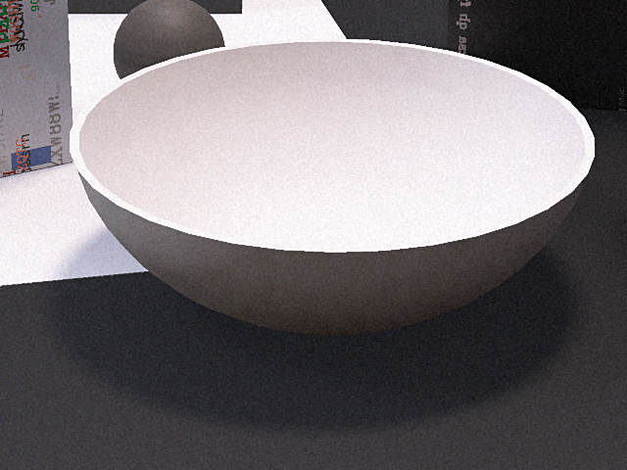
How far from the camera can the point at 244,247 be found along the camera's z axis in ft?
2.092

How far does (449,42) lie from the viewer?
2.815ft

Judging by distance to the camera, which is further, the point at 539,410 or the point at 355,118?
the point at 355,118

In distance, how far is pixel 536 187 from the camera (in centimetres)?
73.1

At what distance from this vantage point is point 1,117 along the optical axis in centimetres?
78.8

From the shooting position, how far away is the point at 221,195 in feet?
2.494

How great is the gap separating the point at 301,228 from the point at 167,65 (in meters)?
0.072

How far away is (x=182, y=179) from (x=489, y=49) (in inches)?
6.29

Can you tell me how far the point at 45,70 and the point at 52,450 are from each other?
0.196 metres

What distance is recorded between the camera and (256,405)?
65.9 centimetres

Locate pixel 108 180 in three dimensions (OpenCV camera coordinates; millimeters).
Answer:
(-66, -18, 720)

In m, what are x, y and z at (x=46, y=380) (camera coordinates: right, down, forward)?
(-0.080, 0.044, 0.671)

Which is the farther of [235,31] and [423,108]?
[235,31]

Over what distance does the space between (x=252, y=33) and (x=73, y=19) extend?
0.077 m

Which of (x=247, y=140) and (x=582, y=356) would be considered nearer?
(x=582, y=356)

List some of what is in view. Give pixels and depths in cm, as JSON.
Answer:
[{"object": "bowl", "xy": [331, 178], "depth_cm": 77.3}]

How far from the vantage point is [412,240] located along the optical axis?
2.452ft

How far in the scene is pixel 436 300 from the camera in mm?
662
